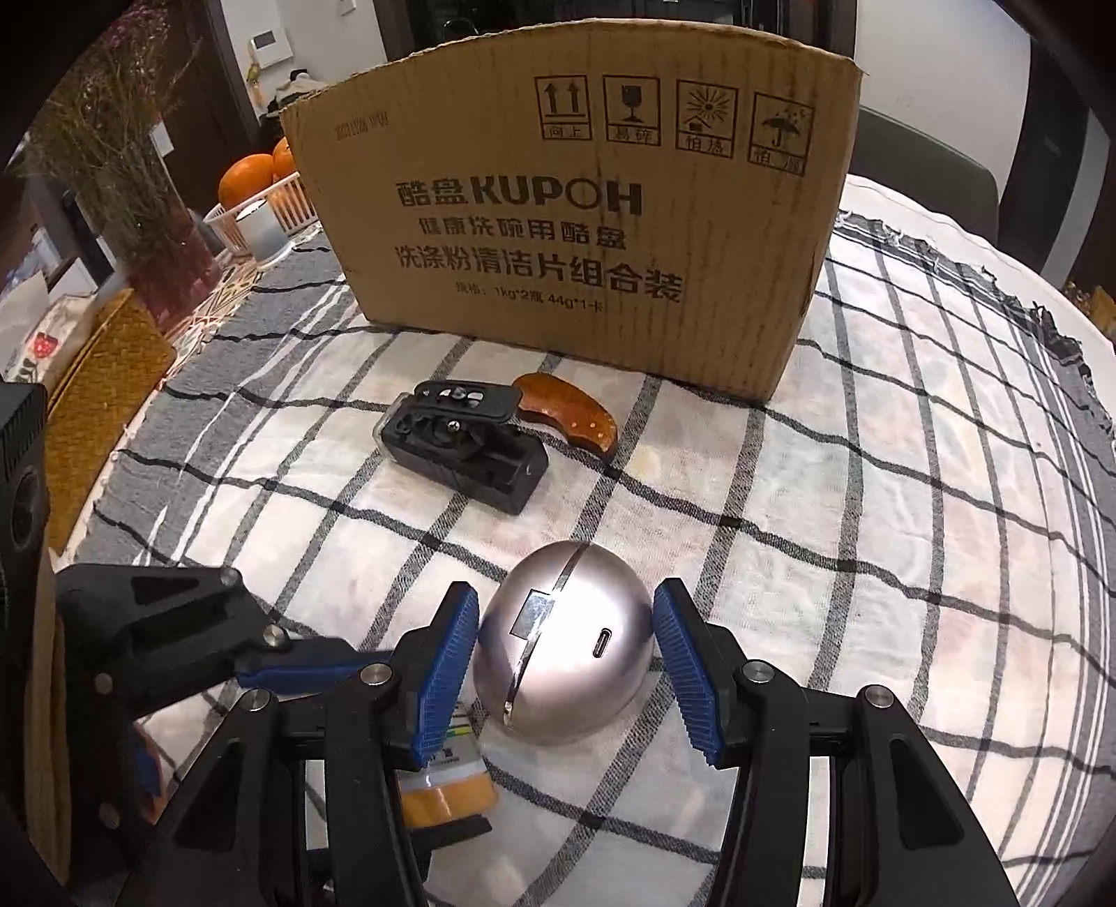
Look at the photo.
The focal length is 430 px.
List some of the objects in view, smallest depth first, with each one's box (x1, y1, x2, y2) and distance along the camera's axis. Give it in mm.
- small orange-labeled bottle: [397, 703, 498, 828], 93 mm
- brown cardboard box: [282, 20, 861, 400], 112 mm
- brown wooden handle: [513, 373, 617, 459], 177 mm
- white plastic basket: [204, 172, 318, 255], 330 mm

